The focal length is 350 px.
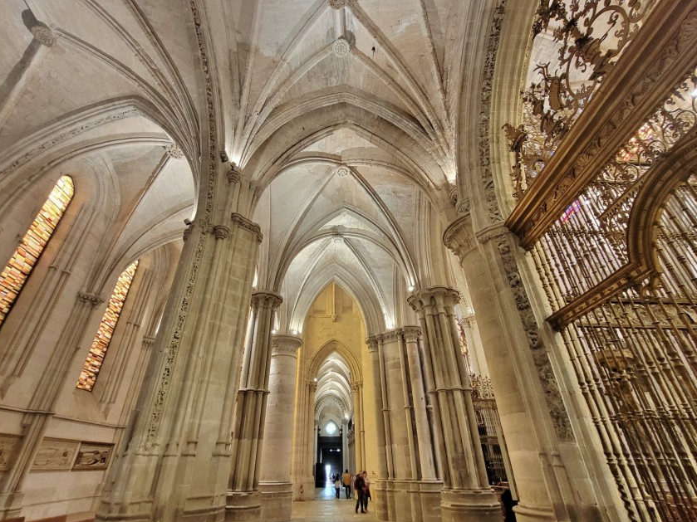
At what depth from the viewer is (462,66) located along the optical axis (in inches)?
239

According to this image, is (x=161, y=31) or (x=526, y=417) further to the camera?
(x=161, y=31)

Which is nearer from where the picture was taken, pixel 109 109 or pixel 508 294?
pixel 508 294

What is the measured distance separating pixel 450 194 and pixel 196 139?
5.54 meters

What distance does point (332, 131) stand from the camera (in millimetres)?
9066

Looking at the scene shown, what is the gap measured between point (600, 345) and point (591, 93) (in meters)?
2.65

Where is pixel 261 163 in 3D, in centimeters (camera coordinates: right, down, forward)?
(-203, -226, 789)

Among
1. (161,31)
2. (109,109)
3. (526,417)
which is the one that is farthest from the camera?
(109,109)

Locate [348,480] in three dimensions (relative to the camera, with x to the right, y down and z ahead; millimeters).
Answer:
(-42, 11316, 18270)

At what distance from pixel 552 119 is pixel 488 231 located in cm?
166

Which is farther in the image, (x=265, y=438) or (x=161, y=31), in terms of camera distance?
(x=265, y=438)

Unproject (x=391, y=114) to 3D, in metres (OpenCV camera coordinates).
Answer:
(1.04, -3.59, 8.44)

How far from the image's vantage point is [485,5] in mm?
5509

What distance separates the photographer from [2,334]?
8.95 m

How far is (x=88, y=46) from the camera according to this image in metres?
7.40

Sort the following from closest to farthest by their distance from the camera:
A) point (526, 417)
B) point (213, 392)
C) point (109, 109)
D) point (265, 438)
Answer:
point (526, 417), point (213, 392), point (109, 109), point (265, 438)

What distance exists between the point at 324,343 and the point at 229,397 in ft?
44.2

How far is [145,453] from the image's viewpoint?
14.9 ft

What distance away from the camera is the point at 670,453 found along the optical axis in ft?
10.2

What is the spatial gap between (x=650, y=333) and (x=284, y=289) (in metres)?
12.4

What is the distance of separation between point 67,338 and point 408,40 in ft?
40.6

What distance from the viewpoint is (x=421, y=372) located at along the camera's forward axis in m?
11.8

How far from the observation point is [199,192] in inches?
267
